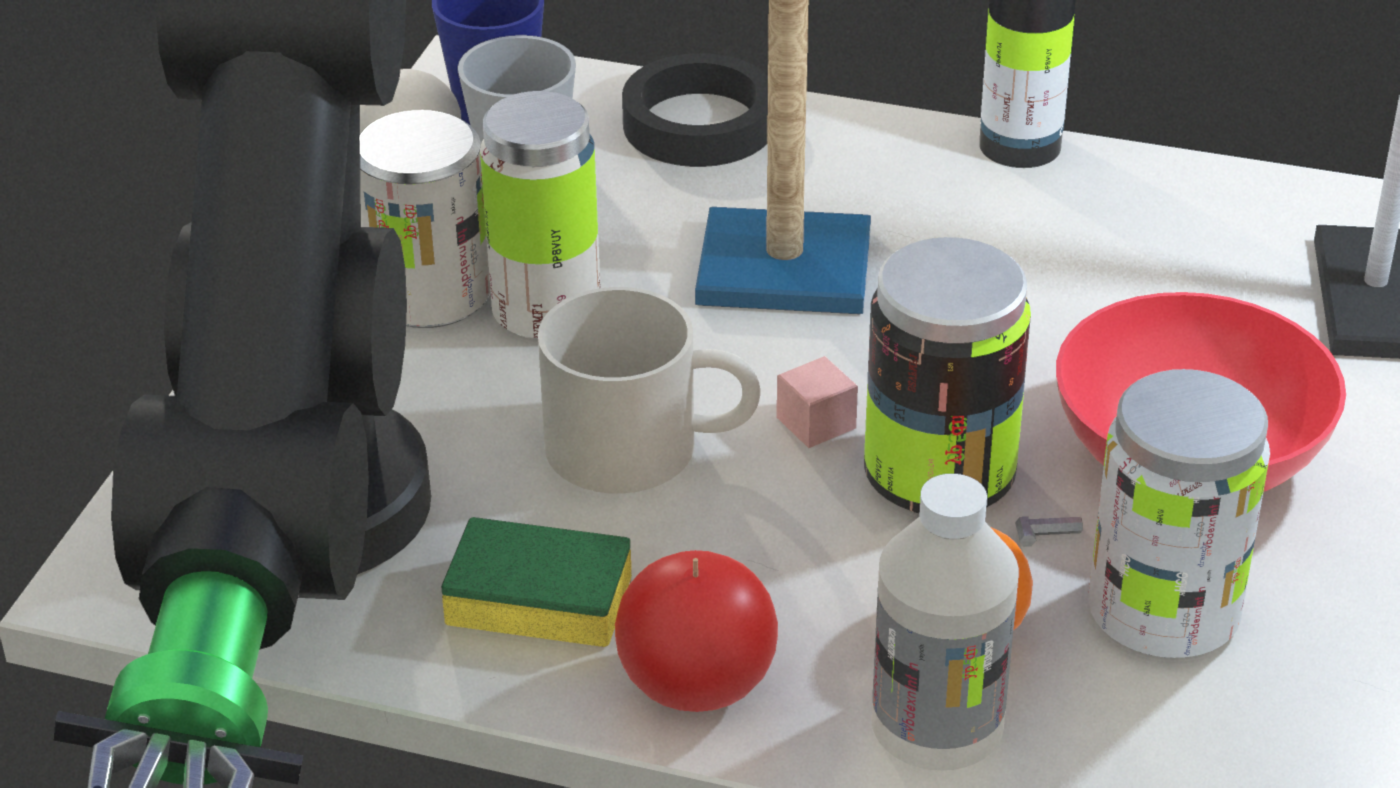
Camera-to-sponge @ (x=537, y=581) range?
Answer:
1.28 m.
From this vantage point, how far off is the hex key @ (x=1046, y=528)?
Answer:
About 1.34 m.
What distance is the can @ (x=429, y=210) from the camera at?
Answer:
Its depth is about 1.44 m.
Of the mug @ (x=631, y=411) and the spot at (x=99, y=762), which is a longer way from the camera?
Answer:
I'd go with the mug @ (x=631, y=411).
